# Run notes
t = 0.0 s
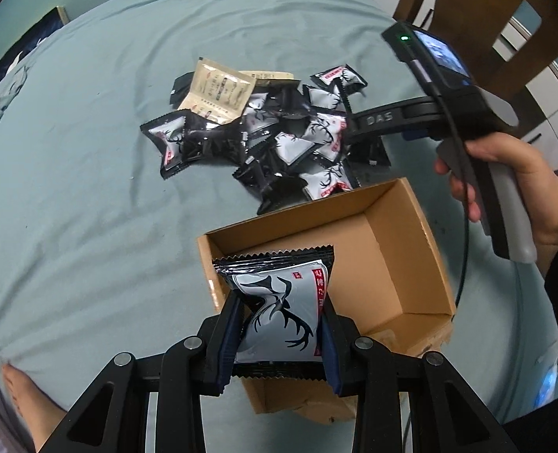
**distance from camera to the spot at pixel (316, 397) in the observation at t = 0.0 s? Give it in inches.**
Roughly 5.6 in from the viewpoint.

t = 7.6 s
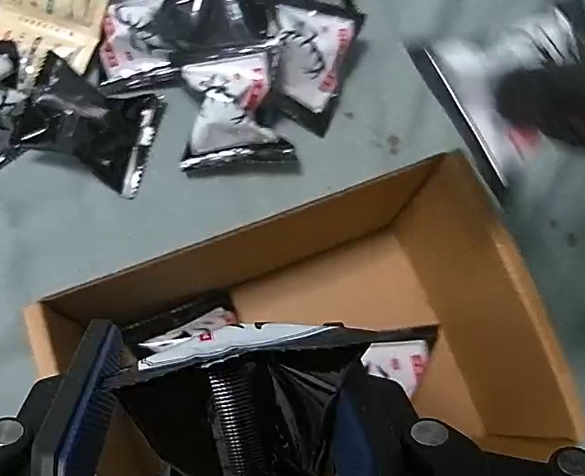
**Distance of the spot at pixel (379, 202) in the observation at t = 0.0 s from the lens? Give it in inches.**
Depth: 9.2 in.

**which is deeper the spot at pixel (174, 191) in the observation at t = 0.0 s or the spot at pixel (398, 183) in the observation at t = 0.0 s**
I'd go with the spot at pixel (174, 191) in the observation at t = 0.0 s.

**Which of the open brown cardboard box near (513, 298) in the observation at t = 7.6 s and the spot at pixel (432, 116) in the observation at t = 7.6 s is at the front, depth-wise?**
The open brown cardboard box near (513, 298) in the observation at t = 7.6 s is in front.

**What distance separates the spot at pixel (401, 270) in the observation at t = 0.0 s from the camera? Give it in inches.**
9.0 in.

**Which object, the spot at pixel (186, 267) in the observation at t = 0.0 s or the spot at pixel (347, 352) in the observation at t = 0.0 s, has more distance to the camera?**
That would be the spot at pixel (186, 267) in the observation at t = 0.0 s.

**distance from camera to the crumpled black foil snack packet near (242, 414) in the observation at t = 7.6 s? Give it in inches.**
Roughly 4.0 in.

